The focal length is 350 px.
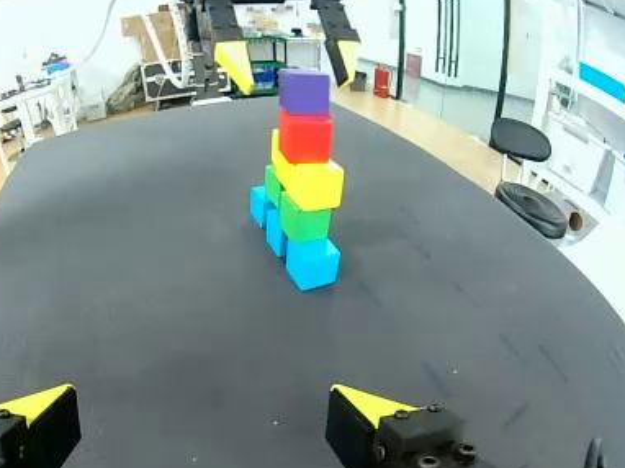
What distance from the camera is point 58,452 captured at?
6.1cm

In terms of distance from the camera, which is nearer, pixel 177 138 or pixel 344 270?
pixel 344 270

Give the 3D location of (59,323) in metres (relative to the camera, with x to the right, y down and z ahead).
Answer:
(-0.184, 0.065, 0.199)

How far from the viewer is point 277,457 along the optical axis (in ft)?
0.504

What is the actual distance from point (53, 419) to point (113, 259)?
9.19 inches

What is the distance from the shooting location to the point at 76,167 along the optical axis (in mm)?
426

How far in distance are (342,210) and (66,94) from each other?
11.105ft

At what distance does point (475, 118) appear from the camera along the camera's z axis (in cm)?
366.1

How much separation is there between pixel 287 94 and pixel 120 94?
3.981 meters

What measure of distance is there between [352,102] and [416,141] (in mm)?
1290

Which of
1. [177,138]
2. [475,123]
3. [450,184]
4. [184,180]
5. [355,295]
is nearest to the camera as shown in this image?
[355,295]

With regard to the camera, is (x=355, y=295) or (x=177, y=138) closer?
(x=355, y=295)

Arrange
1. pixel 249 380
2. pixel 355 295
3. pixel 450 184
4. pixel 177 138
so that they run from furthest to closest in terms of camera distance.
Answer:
1. pixel 177 138
2. pixel 450 184
3. pixel 355 295
4. pixel 249 380

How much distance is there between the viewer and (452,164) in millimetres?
2721

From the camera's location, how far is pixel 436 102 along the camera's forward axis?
13.182 ft

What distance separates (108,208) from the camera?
0.335 m

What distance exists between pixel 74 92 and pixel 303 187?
4002 mm

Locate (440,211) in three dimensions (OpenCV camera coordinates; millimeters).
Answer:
(155, -28, 393)

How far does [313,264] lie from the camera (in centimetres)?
25.3

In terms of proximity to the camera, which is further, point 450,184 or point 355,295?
point 450,184

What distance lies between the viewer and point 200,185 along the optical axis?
1.276 feet

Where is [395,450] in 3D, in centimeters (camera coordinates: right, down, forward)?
(2.1, 4.6, 6.4)

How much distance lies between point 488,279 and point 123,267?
33.2 centimetres
